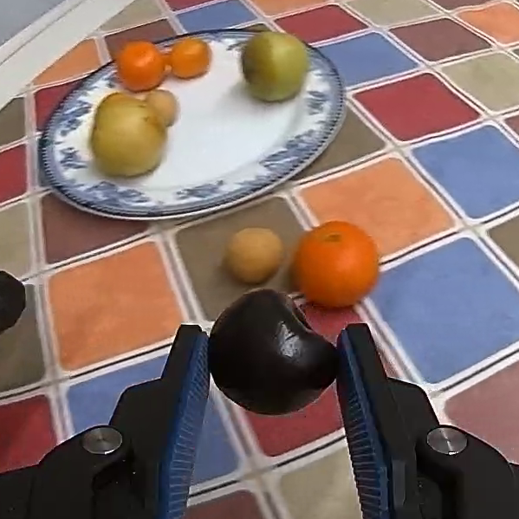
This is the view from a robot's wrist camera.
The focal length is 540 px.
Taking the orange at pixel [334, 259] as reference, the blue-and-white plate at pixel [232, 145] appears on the left side in the photo.
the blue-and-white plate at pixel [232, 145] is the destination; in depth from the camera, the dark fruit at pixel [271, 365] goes farther
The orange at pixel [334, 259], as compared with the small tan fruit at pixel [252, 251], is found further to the right in the image.
